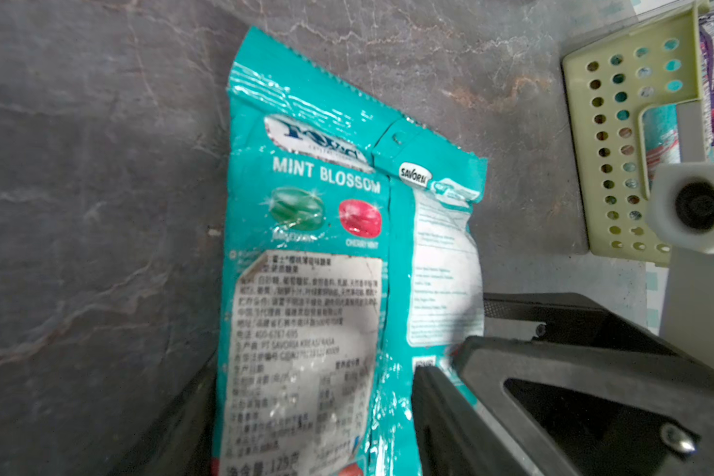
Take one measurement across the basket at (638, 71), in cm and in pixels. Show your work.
Actual size ≈ 19.6 cm
Edges: (627, 259), (634, 25)
Size in pixels = √((634 - 627)² + (259 - 25)²) = 234 px
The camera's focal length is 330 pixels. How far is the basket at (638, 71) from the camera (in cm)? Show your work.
Distance from the camera = focal length · actual size / size in pixels = 330 · 19.6 / 234 = 27.6 cm
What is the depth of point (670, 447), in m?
0.108
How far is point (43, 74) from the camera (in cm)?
7.8
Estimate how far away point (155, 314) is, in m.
0.090
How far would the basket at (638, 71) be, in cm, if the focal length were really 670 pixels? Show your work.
Distance from the camera = focal length · actual size / size in pixels = 670 · 19.6 / 234 = 56.1 cm
